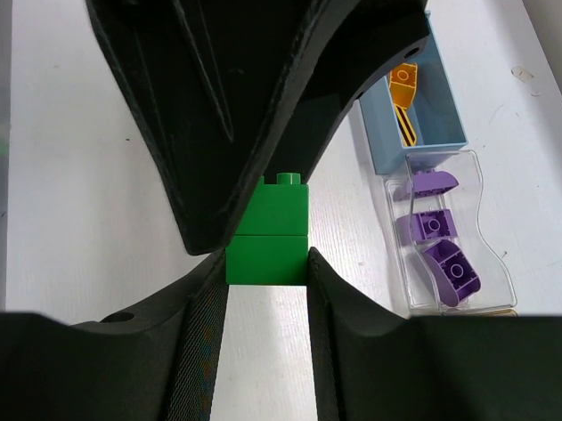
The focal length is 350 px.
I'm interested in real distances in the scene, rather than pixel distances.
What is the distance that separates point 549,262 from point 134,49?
1.603 feet

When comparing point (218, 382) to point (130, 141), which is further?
point (130, 141)

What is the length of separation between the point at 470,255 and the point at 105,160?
16.61 inches

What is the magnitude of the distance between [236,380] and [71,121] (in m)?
0.325

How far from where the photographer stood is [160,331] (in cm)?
6.6

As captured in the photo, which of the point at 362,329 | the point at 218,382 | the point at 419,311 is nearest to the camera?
the point at 362,329

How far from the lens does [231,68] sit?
9.2 cm

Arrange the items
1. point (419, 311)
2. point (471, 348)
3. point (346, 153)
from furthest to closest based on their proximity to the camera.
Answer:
point (346, 153) > point (419, 311) > point (471, 348)

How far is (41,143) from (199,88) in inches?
14.35

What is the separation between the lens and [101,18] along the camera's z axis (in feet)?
0.291

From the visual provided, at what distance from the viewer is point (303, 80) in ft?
0.314

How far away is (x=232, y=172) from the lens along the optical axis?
0.096 meters

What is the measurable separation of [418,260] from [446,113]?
164mm

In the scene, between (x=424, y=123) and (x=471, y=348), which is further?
(x=424, y=123)

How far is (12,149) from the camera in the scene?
1.200ft

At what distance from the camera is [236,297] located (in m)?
0.352

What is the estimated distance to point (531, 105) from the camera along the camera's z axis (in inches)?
18.58

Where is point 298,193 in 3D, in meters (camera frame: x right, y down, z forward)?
(0.007, -0.006, 0.130)

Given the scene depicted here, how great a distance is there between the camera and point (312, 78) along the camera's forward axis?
163 mm

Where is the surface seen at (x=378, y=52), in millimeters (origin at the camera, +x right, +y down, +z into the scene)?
(44, -71, 156)

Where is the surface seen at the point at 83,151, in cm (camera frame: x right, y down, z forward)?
(-21.3, -6.3, 37.4)

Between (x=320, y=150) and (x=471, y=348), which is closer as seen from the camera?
(x=471, y=348)

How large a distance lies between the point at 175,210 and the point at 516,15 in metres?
0.634
